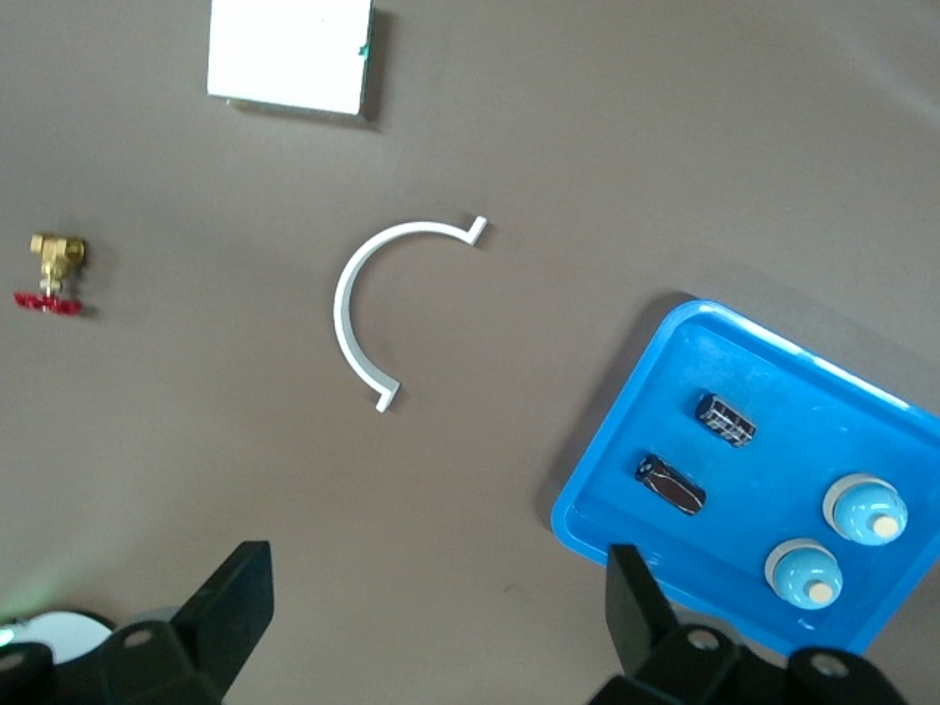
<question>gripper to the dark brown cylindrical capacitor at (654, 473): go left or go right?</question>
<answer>right</answer>
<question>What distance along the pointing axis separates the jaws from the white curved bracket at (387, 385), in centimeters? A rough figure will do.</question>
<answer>37cm</answer>
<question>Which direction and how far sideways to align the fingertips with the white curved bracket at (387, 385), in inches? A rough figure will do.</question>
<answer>left: 3in</answer>
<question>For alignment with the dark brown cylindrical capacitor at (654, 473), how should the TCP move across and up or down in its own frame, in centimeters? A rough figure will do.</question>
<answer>right: 17cm and down: 7cm</answer>
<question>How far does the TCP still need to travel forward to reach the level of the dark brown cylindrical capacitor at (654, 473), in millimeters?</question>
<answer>353mm</answer>
